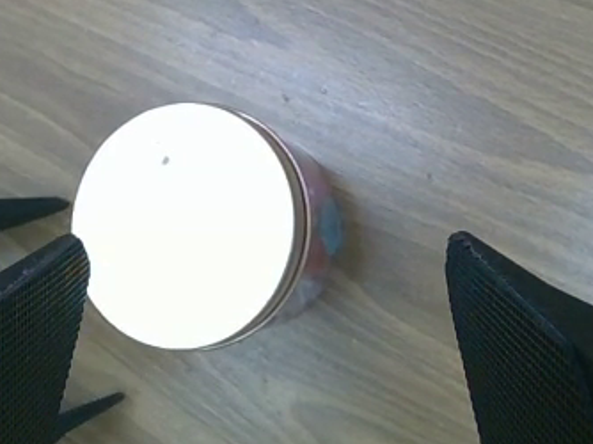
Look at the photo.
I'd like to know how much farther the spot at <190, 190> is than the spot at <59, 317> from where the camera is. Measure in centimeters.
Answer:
9.4 cm
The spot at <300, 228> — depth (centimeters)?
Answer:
22.4 cm
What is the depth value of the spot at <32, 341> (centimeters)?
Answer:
12.3 cm
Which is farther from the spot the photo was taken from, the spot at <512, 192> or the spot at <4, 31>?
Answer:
The spot at <4, 31>
